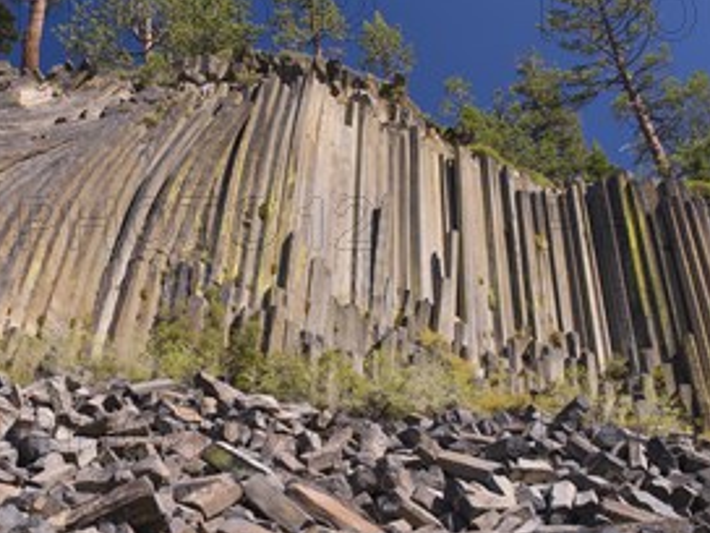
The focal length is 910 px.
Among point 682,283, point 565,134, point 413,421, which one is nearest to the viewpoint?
point 413,421

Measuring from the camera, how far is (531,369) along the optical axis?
41.1 feet

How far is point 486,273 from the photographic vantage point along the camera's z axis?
14767 millimetres

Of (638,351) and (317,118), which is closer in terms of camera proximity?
(638,351)

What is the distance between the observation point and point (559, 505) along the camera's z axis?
225 inches

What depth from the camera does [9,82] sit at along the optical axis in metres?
17.4

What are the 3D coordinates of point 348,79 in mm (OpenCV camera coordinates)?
(-179, -4119, 20318)

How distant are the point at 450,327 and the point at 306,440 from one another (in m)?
6.40

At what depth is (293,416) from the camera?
7619 mm

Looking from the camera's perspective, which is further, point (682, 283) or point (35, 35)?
point (35, 35)

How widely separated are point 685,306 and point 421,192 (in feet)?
14.9

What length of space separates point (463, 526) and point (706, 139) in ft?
90.8

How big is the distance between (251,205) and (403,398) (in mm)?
5267

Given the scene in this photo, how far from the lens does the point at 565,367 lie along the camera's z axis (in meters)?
12.9

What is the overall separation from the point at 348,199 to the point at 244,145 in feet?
6.70

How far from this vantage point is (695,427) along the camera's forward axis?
40.7ft

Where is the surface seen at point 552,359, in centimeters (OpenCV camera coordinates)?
(271, 130, 1288)

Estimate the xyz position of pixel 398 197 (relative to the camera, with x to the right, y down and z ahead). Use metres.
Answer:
(0.70, -1.16, 15.55)

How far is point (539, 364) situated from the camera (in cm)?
1268

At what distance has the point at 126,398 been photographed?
24.4 feet

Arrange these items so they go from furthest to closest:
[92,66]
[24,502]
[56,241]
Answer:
[92,66] > [56,241] > [24,502]

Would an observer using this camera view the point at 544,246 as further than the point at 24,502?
Yes

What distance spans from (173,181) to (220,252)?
204 centimetres
